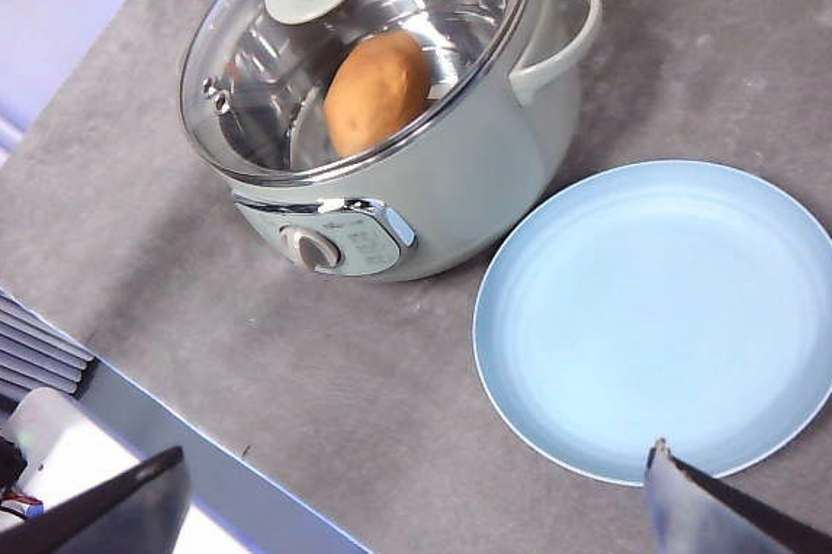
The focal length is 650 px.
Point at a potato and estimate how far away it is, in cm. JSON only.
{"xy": [381, 87], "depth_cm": 41.7}
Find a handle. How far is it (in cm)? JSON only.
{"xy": [529, 79], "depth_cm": 34.7}
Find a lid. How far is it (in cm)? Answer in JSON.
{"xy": [257, 73], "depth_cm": 47.2}
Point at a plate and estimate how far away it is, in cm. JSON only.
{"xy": [667, 300], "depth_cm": 38.7}
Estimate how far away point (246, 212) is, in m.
0.418
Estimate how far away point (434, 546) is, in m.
0.390
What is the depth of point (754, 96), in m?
0.421
